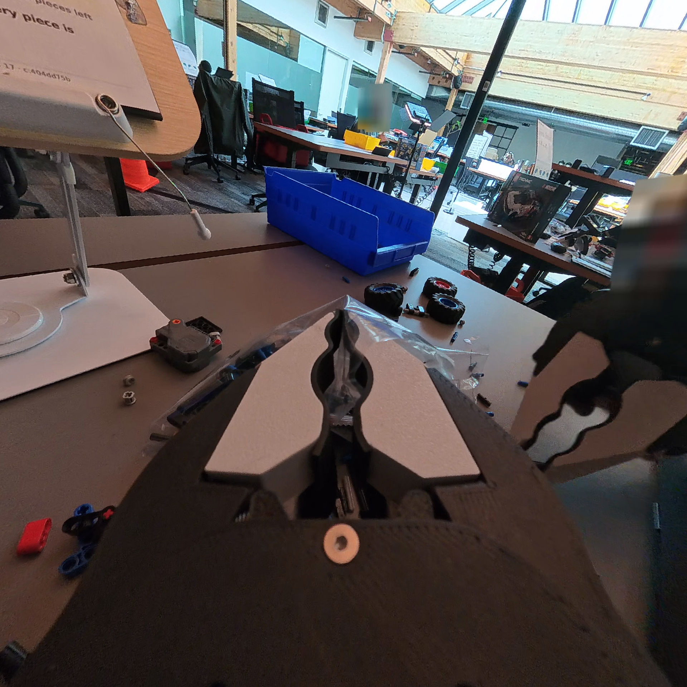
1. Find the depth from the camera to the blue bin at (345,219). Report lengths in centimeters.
48
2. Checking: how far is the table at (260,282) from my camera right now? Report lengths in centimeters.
41
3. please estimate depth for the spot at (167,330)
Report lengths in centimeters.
26
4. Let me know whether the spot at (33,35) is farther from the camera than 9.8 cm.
Yes.
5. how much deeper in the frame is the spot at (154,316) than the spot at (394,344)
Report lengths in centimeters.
19
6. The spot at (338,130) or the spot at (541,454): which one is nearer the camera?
spot at (541,454)
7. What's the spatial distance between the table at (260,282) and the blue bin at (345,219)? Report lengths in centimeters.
19
